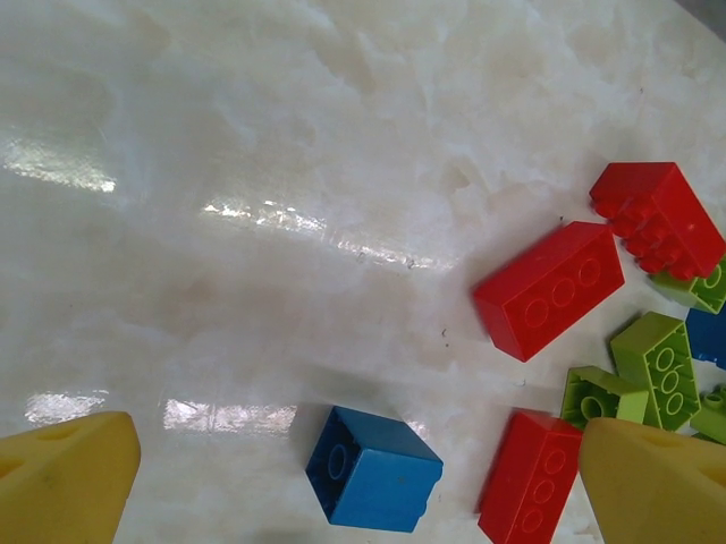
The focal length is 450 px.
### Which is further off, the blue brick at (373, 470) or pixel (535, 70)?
pixel (535, 70)

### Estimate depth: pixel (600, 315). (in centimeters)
23.5 cm

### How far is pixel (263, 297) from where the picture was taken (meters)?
0.165 m

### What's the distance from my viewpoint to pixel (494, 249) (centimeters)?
20.0 cm

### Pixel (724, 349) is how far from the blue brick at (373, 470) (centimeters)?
21.7 cm

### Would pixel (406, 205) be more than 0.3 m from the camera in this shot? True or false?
false

